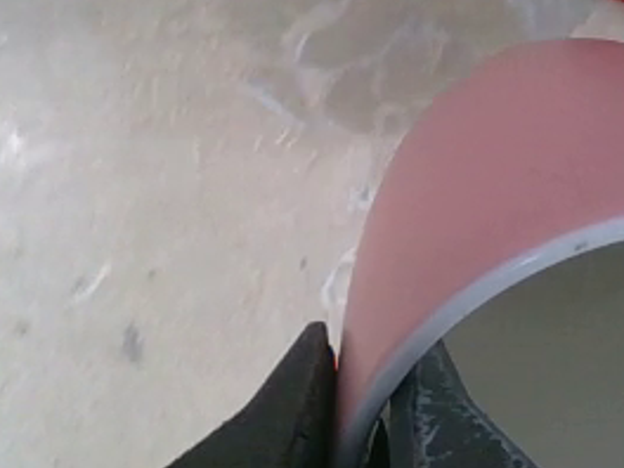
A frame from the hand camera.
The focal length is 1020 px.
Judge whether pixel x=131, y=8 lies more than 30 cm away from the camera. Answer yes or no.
No.

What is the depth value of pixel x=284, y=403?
10.9 cm.

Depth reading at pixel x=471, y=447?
9.4 cm.

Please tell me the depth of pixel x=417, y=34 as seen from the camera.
26.2 cm.

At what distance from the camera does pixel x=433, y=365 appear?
11.8 cm.

